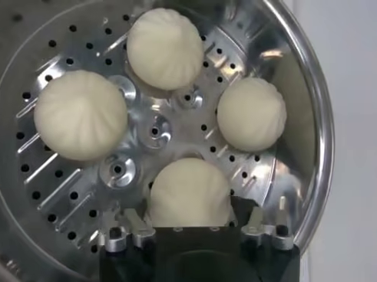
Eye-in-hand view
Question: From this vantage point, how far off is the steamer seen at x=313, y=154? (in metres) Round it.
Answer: 0.23m or so.

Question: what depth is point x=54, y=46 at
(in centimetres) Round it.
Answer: The camera is 23cm from point x=54, y=46.

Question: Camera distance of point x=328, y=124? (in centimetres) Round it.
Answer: It's 23cm away.

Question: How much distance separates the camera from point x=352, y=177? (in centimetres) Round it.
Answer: Somewhere near 39cm.

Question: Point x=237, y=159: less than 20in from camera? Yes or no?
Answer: yes

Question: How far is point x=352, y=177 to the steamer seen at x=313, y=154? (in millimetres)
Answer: Best guess: 215mm.

